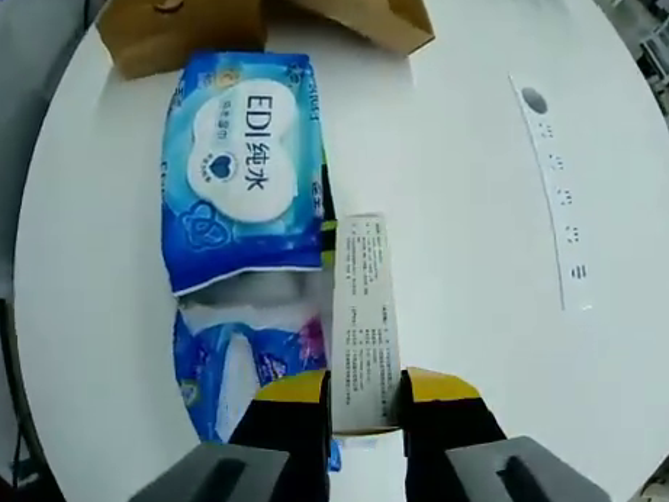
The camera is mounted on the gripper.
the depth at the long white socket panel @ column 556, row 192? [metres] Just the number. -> 0.259
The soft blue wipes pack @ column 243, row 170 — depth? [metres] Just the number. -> 0.185
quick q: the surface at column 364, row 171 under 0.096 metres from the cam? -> nope
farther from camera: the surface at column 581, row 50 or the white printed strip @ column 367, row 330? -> surface at column 581, row 50
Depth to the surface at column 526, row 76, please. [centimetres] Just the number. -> 28.6
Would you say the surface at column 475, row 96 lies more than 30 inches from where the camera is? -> nope
